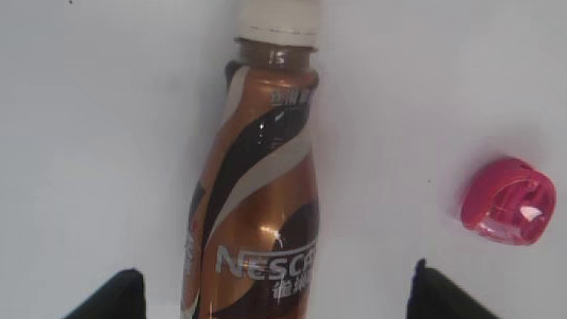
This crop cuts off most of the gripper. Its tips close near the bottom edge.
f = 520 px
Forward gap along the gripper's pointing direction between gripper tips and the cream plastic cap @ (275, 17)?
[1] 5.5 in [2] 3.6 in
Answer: [2]
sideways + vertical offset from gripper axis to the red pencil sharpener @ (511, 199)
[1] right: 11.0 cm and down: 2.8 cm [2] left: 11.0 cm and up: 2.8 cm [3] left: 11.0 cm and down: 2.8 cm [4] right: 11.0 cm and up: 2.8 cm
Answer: [1]
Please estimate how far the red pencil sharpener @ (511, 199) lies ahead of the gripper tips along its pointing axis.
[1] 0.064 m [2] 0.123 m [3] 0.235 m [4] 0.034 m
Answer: [2]
